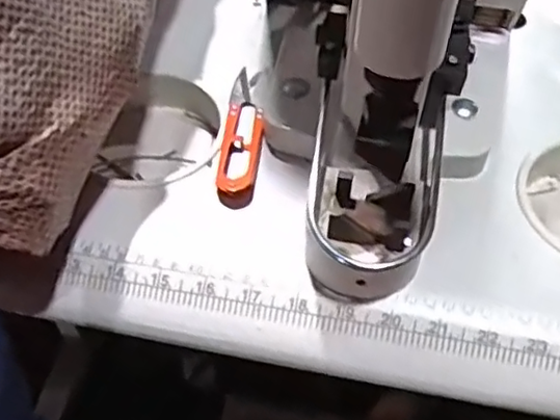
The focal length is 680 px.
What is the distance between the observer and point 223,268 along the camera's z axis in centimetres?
37.6

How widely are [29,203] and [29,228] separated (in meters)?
0.014

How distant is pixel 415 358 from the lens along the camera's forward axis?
14.20 inches

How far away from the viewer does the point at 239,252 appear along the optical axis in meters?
0.381

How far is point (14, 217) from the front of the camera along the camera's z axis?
320 mm

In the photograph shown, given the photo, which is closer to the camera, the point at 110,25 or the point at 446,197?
the point at 110,25

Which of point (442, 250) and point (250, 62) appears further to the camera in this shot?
point (250, 62)

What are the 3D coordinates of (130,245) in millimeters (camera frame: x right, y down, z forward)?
(-84, 20, 386)

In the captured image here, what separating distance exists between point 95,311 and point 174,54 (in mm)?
203

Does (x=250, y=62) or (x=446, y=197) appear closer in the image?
(x=446, y=197)

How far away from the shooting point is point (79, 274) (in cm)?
38.1

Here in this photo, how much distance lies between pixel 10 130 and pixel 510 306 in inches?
10.51

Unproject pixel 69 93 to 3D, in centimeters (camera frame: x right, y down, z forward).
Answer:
(-10.2, -5.7, 33.2)

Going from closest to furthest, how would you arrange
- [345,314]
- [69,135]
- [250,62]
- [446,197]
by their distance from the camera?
[69,135] < [345,314] < [446,197] < [250,62]

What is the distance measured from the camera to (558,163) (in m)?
0.460

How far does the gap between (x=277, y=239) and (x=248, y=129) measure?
88 mm

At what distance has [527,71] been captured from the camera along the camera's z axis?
1.599 ft

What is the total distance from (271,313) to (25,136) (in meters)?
0.153

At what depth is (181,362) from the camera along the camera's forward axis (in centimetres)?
102.8

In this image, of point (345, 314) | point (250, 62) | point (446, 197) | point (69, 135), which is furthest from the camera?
point (250, 62)

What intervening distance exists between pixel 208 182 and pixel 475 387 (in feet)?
0.625

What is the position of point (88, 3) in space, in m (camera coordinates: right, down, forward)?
(-0.095, -0.103, 0.341)

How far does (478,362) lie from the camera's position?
0.357m
